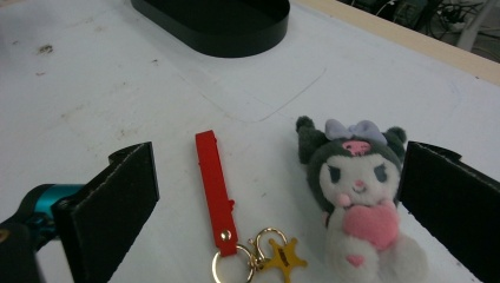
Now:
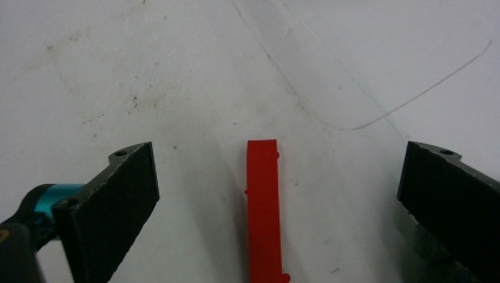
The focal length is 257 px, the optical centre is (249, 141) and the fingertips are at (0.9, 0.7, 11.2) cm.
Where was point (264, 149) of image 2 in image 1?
[206, 137]
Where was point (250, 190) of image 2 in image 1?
[201, 162]
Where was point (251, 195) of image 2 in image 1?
[203, 164]
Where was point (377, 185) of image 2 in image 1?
[280, 146]
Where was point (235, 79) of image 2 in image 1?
[185, 110]
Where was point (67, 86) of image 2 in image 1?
[76, 133]
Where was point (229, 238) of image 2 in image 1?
[192, 192]
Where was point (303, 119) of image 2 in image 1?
[229, 122]
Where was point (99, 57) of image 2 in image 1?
[97, 114]
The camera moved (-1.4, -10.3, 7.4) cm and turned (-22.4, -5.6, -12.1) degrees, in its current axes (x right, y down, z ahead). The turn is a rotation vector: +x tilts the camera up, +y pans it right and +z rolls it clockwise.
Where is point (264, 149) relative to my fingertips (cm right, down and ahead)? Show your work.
Match in image 1: (206, 137)
Lens distortion: small
Corrected for the turn = (206, 137) rotated by (22.4, 5.6, 12.1) degrees = (242, 24)
Disparity in y = 24 - 149 = -125 px
Pixels from centre = 24 - 141 = -117 px
Depth = (focal length * move down - pixels from centre * move ahead) / disparity = (257 * (-10.3) - (-117) * 7.4) / (-125) = (-2647.1 - (-865.8)) / (-125) = -1781.3 / (-125) = 14.3 cm
Right of the camera = (x - centre x) * depth / focal length = (264 - 249) * 14.3 / 257 = 0.8 cm
Down from the camera = (y - centre y) * depth / focal length = (149 - 141) * 14.3 / 257 = 0.4 cm
From the fingertips = (right, down, depth) - fingertips = (0.8, 0.4, 14.3) - (0.9, 0.7, 11.2) = (-0.1, -0.3, 3.1) cm
If I closed now, would that point be between the fingertips? no
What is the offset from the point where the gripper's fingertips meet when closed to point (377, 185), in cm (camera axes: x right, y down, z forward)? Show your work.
Match in image 1: (280, 146)
Lens distortion: small
Corrected for the turn = (280, 146) rotated by (22.4, 5.6, 12.1) degrees = (318, 51)
Disparity in y = 51 - 185 = -134 px
Pixels from centre = 51 - 141 = -90 px
Depth = (focal length * move down - pixels from centre * move ahead) / disparity = (257 * (-10.3) - (-90) * 7.4) / (-134) = (-2647.1 - (-666)) / (-134) = -1981.1 / (-134) = 14.8 cm
Right of the camera = (x - centre x) * depth / focal length = (377 - 249) * 14.8 / 257 = 7.4 cm
Down from the camera = (y - centre y) * depth / focal length = (185 - 141) * 14.8 / 257 = 2.5 cm
From the fingertips = (right, down, depth) - fingertips = (7.4, 2.5, 14.8) - (0.9, 0.7, 11.2) = (6.5, 1.8, 3.6) cm
If I closed now, would that point be between the fingertips? no
